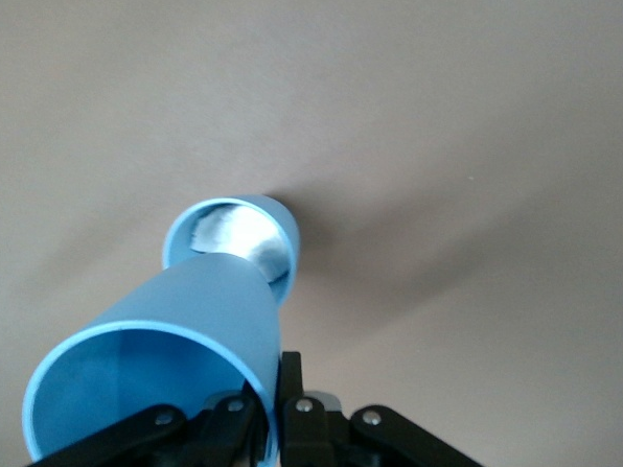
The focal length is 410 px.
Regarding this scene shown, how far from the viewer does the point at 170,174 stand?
1.106 feet

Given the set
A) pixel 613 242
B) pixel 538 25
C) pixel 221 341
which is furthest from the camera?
pixel 613 242

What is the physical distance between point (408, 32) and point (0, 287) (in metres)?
0.42

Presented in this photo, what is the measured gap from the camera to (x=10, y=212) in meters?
0.36

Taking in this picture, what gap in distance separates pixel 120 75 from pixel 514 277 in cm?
36.0

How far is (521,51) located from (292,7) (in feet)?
0.57

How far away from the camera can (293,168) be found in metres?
0.33

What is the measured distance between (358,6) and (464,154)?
0.14m

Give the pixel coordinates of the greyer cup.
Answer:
(278, 243)

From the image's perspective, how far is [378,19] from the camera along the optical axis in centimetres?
29.9

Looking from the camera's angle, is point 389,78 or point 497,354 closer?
point 389,78

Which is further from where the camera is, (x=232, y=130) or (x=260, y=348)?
(x=232, y=130)

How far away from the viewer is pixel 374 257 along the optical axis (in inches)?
13.21

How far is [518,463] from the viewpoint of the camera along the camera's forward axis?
361 millimetres

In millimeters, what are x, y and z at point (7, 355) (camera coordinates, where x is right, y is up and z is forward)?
(-296, -119, 388)

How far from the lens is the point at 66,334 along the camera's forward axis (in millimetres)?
377

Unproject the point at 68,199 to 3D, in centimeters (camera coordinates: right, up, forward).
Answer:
(-21.3, 3.0, 35.0)

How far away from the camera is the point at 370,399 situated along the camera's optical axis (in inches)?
14.24

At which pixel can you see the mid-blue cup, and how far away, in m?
(185,332), 0.111 m
